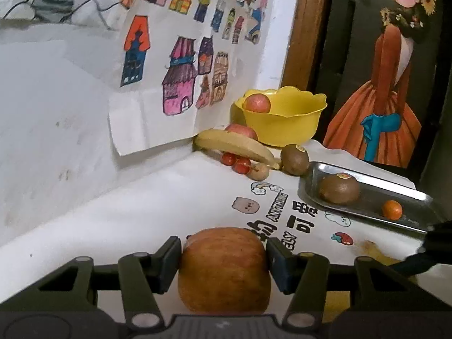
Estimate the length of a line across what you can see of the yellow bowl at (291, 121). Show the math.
Physical span ≈ 17.2 cm
Opposite edges: (244, 120), (321, 112)
Span in pixels = sqrt((321 - 244)^2 + (120 - 112)^2) = 77 px
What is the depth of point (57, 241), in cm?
19.2
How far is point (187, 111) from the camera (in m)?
0.39
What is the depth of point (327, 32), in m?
0.82
